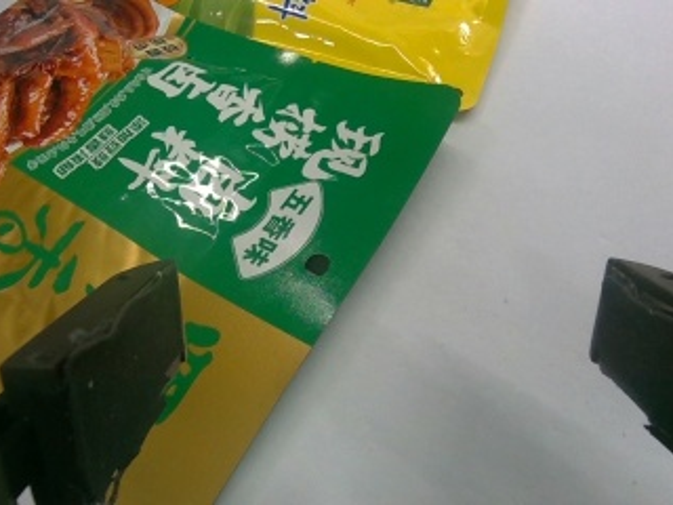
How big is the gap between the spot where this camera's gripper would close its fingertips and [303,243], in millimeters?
40

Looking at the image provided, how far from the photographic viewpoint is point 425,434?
0.410 ft

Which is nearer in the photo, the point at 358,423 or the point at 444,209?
the point at 358,423

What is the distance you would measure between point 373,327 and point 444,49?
0.423 ft

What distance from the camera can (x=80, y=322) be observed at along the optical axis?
0.067 meters

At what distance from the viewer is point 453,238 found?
155mm

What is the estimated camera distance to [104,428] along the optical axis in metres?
0.065

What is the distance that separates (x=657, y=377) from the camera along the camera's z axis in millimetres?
72

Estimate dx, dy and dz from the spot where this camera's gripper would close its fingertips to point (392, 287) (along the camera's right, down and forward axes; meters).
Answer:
(0.006, 0.005, 0.035)

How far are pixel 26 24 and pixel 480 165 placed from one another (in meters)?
0.220

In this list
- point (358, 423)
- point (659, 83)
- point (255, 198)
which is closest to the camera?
point (358, 423)

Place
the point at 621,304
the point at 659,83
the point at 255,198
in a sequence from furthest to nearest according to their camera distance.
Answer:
the point at 659,83 > the point at 255,198 > the point at 621,304

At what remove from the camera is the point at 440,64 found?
19.2 centimetres

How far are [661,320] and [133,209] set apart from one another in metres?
0.151

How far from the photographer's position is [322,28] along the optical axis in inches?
7.81

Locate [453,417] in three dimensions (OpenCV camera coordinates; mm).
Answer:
(33, 46, 127)

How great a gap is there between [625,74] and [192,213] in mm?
187

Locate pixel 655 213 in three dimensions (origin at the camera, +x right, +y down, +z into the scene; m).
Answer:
(0.112, -0.014, 0.156)

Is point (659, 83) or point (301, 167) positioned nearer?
point (301, 167)

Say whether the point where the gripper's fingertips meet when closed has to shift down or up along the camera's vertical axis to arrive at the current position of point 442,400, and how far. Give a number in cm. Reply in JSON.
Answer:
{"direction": "down", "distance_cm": 3.6}

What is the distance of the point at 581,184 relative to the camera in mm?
164

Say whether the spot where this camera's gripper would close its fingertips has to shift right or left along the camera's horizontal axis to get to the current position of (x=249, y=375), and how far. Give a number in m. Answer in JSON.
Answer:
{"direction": "left", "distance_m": 0.036}

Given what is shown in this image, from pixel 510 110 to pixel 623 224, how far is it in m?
0.063

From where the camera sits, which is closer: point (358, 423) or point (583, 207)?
point (358, 423)

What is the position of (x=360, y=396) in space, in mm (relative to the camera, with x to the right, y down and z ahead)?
(7, 41, 131)

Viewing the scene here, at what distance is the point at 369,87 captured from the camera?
175mm

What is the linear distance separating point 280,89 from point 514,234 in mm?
104
